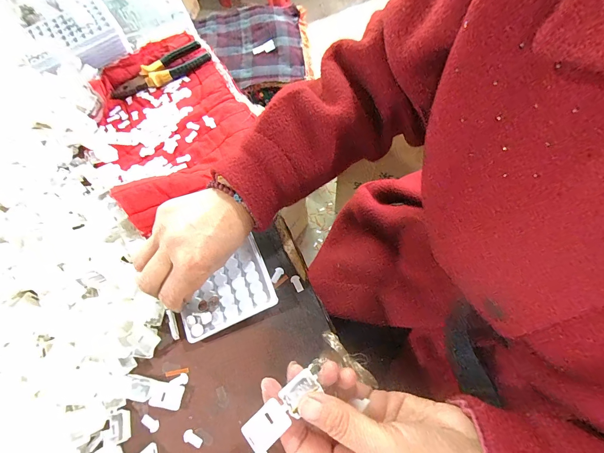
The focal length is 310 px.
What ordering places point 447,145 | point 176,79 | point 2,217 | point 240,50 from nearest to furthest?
point 447,145, point 2,217, point 176,79, point 240,50

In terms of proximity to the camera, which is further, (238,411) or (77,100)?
(77,100)

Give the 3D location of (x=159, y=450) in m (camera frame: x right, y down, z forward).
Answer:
(-0.126, 0.196, 0.274)

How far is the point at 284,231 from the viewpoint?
34.6 cm

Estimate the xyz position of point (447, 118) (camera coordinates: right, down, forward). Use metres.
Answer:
(0.108, -0.080, 0.232)

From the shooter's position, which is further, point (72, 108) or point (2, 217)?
point (72, 108)

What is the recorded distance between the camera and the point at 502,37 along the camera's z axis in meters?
0.185

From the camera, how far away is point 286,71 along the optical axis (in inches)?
30.35

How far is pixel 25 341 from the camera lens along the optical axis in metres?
0.297

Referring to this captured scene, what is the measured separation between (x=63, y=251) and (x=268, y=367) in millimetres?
253

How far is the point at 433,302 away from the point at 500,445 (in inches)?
7.01

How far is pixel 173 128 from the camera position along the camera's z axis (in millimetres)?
412

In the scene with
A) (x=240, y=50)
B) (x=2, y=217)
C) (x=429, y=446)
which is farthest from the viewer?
(x=240, y=50)

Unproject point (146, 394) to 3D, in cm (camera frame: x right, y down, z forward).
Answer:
(-14.5, 15.6, 29.0)

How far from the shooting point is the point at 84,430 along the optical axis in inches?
10.68

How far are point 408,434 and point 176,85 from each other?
481mm

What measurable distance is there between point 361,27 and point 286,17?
1033mm

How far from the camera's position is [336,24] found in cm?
161.4

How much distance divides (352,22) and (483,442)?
1.903 metres

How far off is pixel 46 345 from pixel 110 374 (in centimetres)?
6.8

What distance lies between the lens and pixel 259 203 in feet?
0.909

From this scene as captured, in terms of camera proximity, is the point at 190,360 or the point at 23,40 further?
the point at 23,40

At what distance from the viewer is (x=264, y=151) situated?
0.272m
